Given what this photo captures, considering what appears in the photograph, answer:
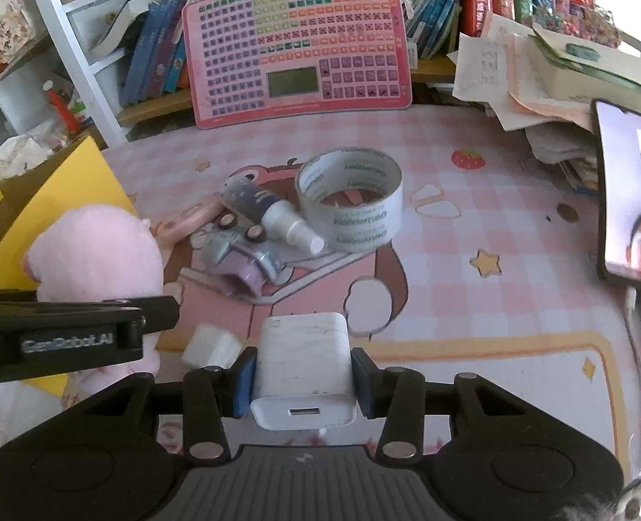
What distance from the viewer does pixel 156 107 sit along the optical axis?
48.8 cm

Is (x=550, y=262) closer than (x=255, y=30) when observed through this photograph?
Yes

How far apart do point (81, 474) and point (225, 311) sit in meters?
0.198

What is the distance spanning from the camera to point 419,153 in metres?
0.324

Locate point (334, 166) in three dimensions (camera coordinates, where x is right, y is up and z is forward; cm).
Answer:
(1.2, 8.1, 27.7)

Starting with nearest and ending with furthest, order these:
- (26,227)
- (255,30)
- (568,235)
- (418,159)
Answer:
(26,227) < (568,235) < (418,159) < (255,30)

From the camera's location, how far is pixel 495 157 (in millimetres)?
306

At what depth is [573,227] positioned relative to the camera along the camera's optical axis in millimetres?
231

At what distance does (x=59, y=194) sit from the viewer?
0.211 meters

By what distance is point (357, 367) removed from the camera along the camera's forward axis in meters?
0.116

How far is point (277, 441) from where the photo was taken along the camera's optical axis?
6.58 inches

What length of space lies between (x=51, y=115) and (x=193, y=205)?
567 millimetres

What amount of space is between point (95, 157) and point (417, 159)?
0.321 metres

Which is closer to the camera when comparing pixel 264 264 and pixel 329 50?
pixel 264 264

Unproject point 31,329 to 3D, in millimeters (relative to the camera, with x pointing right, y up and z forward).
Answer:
(-97, -22, 77)

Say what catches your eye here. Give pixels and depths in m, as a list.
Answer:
- white charger (305, 366): 0.122 m
- tabletop (511, 318): 0.192 m

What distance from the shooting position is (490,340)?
0.186 meters

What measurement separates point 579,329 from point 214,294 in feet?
0.906
